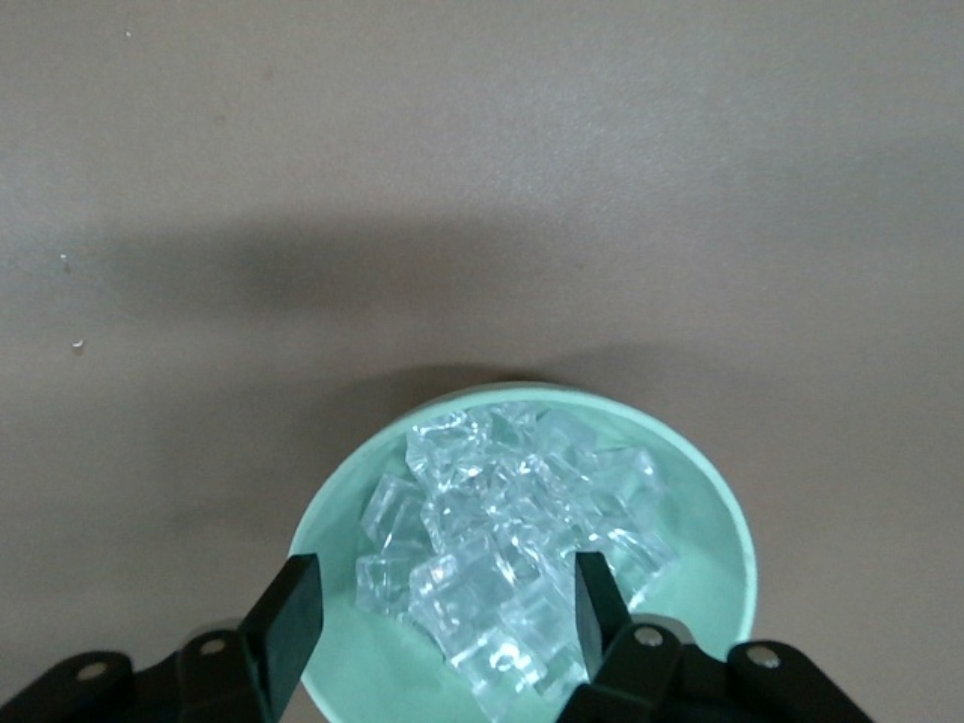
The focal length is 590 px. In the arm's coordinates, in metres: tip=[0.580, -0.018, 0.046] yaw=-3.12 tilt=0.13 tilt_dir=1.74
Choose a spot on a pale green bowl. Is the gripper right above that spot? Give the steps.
Pale green bowl: pixel (372, 671)
Spot straight below the gripper: (449, 527)
Offset right in the image ≈ -0.027 m
Offset up in the image ≈ -0.050 m
Image right, in the arm's axes = (cos(yaw), sin(yaw)) = (cos(-3.12), sin(-3.12)) = (-1.000, -0.022)
Image up, in the arm's axes = (-sin(yaw), cos(yaw)) = (0.022, -1.000)
Move = offset right · image right + offset up · image up = -0.027 · (-1.000, -0.022) + (-0.050) · (0.022, -1.000) = (0.026, 0.051) m
Target = tip + move = (0.580, -0.018) + (0.026, 0.051) = (0.606, 0.033) m
Length of the move = √(0.026² + 0.051²) = 0.057 m
Lined up (within 0.02 m)? 0.057 ≥ 0.02, so no
